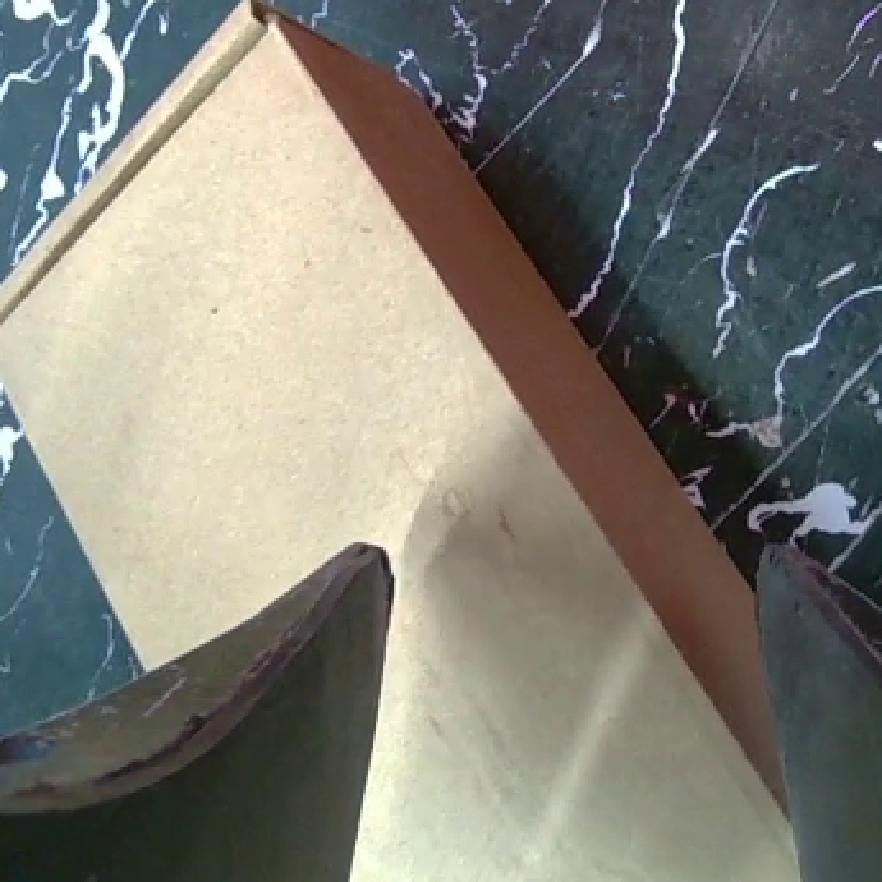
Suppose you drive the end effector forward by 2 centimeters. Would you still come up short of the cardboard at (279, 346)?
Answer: Yes
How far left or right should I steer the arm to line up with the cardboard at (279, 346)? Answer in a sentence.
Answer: The left/right gap between the gripper fingers and the cardboard at (279, 346) measures 5.1 centimeters to the left.
